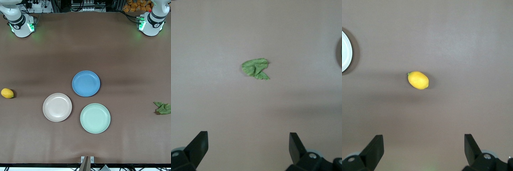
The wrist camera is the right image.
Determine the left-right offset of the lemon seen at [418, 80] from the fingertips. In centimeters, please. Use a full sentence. Measured sideways from the fingers, the position of the lemon seen at [418, 80] is 4.4 centimeters to the left.
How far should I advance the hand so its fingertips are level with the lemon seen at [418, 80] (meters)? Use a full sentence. The gripper's remaining advance to be level with the lemon seen at [418, 80] is 0.368 meters.
